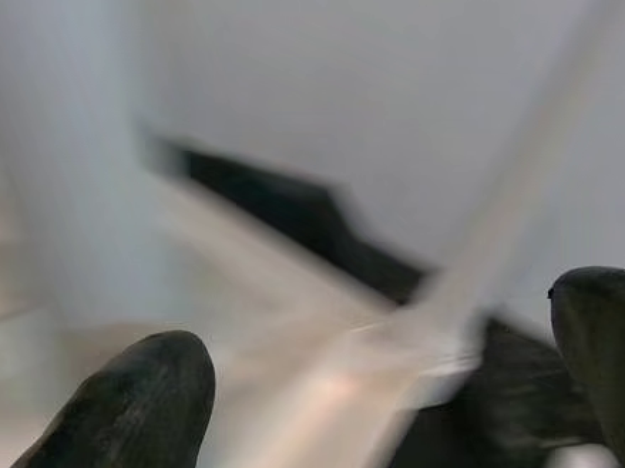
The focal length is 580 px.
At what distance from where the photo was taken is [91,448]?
0.063 metres

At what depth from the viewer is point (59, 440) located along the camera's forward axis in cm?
6.4

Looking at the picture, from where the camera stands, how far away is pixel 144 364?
0.078 m

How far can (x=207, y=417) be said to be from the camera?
9.7 centimetres

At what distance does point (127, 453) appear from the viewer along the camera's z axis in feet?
0.219

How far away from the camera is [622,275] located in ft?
0.283

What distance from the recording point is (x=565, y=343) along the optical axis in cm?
9.5

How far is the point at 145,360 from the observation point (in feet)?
0.259

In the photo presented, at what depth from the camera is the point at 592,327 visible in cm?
8.7
